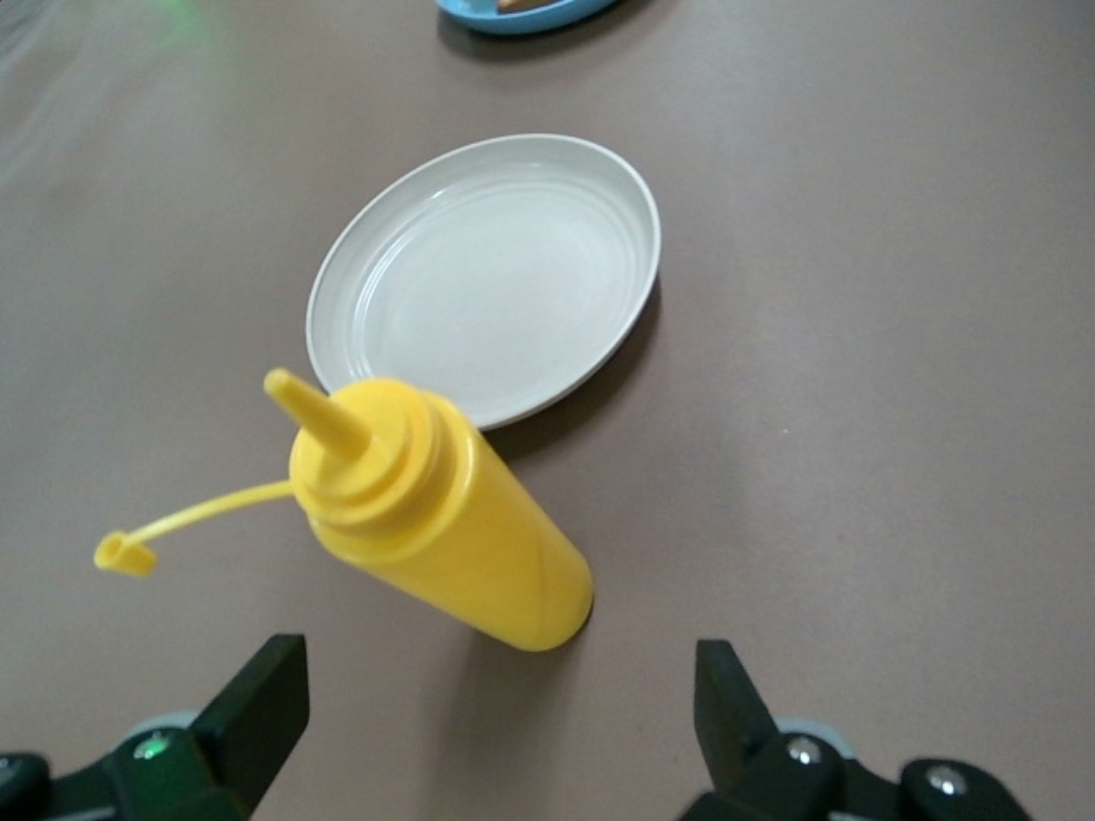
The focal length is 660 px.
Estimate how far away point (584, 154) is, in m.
0.367
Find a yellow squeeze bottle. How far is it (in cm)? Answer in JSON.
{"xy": [401, 488], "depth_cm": 14.5}
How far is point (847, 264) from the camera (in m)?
0.312
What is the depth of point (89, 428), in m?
0.413
